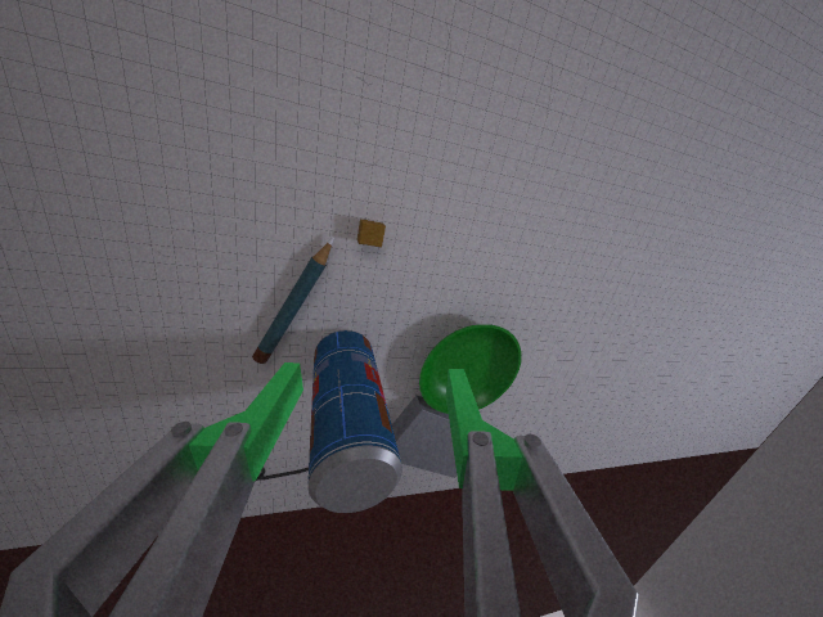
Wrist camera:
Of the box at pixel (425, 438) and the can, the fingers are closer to the can.
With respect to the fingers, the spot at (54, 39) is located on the left.
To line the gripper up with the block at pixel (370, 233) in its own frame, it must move 38 mm up.
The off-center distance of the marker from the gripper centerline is 80 mm to the left.
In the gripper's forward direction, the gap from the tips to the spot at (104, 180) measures 98 mm.
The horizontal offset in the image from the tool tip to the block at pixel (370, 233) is 17 mm to the left.
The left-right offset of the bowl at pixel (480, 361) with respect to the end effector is 89 mm to the right.
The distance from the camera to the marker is 237 mm.
